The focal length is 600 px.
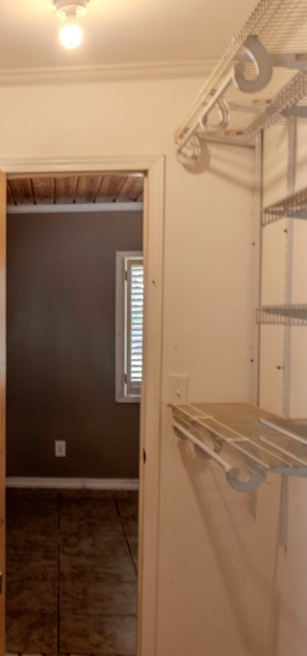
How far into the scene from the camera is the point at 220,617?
8.15 ft

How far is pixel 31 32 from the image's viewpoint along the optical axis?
2174 millimetres

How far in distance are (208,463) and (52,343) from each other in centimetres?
306

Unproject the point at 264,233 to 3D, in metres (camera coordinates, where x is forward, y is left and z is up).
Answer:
(2.44, -0.43, 0.37)

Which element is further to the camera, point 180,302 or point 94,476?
point 94,476

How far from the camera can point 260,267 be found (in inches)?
97.1

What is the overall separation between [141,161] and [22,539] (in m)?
2.90

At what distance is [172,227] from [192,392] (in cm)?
69

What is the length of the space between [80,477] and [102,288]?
1.71 metres

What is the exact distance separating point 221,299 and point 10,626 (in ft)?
6.34

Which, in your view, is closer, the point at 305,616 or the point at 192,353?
the point at 305,616

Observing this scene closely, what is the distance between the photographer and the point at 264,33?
1.86m

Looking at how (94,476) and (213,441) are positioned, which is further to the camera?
(94,476)

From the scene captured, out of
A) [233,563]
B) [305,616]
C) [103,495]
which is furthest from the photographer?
[103,495]

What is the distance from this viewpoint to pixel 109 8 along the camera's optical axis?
202 cm

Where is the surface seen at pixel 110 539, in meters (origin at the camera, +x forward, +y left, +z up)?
(4.26, 0.31, -1.54)

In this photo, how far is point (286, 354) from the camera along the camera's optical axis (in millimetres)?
2112

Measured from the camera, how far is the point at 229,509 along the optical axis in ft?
8.19

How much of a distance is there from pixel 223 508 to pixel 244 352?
2.17 feet

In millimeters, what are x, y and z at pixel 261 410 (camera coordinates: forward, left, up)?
(2379, -424, -327)

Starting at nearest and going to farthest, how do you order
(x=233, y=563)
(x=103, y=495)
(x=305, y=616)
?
1. (x=305, y=616)
2. (x=233, y=563)
3. (x=103, y=495)

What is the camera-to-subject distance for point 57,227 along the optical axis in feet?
17.4

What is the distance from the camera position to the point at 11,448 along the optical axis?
208 inches
